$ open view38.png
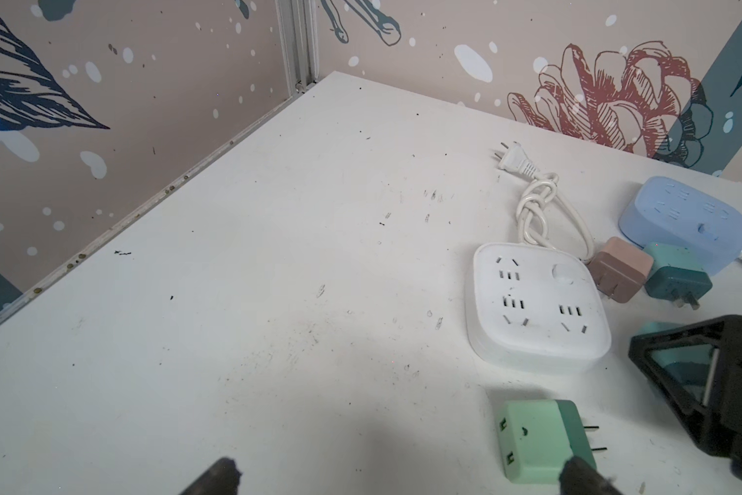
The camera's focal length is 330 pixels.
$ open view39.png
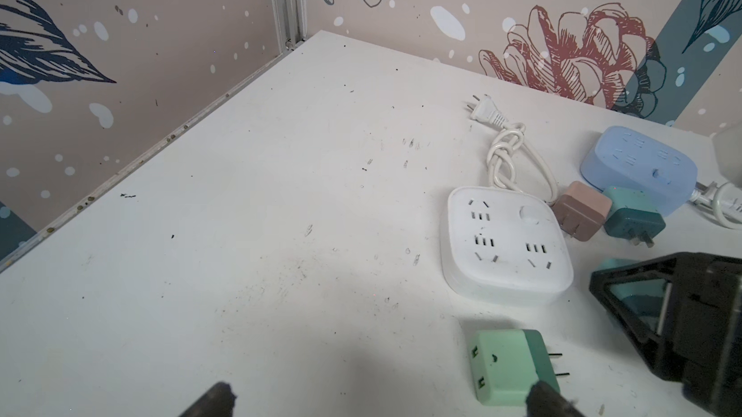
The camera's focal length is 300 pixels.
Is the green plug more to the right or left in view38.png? Right.
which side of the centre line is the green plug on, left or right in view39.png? Right.
